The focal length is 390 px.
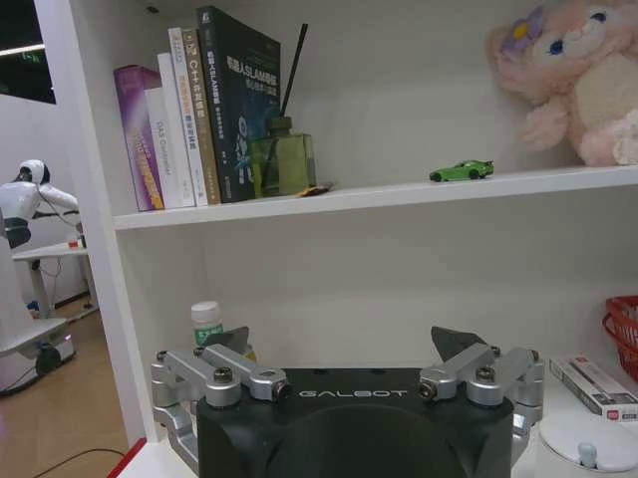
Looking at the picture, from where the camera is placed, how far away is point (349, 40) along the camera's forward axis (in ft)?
2.149

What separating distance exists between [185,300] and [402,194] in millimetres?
440

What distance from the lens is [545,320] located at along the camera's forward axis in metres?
0.692

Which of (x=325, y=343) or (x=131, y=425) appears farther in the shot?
(x=131, y=425)

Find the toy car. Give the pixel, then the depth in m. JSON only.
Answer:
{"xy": [462, 170], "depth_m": 0.505}

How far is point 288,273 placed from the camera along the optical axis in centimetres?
75.4

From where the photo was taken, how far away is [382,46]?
64.9 centimetres

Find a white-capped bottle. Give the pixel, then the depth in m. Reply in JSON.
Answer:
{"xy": [206, 325], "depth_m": 0.555}

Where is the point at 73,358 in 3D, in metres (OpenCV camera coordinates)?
(-1.757, 0.804, 2.754)

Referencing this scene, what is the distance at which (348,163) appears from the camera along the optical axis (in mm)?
696

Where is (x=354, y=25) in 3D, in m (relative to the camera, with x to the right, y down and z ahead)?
(0.056, -0.367, 0.649)

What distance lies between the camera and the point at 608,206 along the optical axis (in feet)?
2.104

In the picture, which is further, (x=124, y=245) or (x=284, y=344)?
(x=284, y=344)

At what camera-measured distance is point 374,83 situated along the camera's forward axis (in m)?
0.662

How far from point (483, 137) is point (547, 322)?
345 mm

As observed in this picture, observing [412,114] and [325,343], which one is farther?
[325,343]

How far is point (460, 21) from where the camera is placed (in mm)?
623

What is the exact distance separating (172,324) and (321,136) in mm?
409

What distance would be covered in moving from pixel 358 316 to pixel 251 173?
33.8cm
